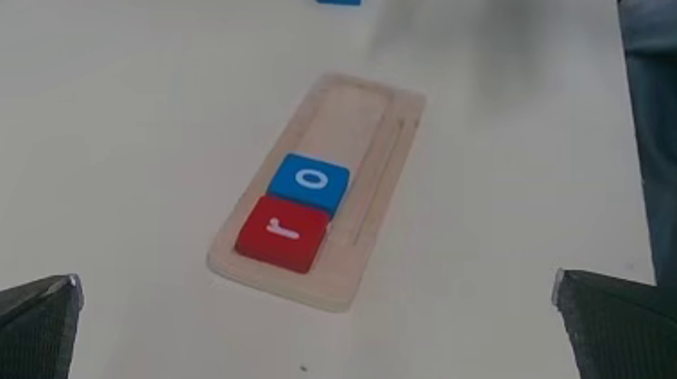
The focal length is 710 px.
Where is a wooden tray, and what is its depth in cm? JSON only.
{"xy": [355, 122], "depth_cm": 34.4}
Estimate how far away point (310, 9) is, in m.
0.440
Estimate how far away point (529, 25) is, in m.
0.457
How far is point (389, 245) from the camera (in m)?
0.283
